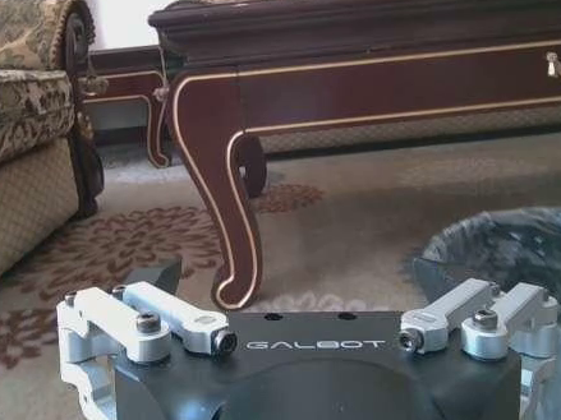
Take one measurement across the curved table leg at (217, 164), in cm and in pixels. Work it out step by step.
Physical size: about 39.5 cm
Edges: (198, 77), (248, 303)
Apparent size = sqrt((248 - 198)^2 + (303 - 77)^2) = 231 px
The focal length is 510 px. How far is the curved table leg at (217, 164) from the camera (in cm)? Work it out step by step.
Distance from the camera = focal length * physical size / apparent size = 510 * 39.5 / 231 = 87.2 cm
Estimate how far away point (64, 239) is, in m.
1.33
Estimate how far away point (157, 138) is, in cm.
208.8
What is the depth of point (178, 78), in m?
0.80
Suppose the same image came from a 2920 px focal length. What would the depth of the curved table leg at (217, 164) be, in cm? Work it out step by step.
Distance from the camera = focal length * physical size / apparent size = 2920 * 39.5 / 231 = 499.3 cm
